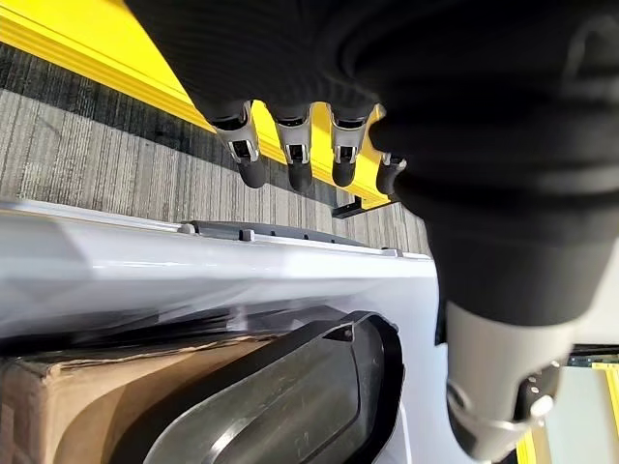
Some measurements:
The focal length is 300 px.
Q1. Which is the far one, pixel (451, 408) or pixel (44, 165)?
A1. Pixel (44, 165).

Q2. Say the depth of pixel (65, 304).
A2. ~5.1 in.

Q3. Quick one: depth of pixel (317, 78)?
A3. ~2.7 in.

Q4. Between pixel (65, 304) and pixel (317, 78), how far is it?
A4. ~5.5 in.

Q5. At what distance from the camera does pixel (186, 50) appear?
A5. ~2.7 in.

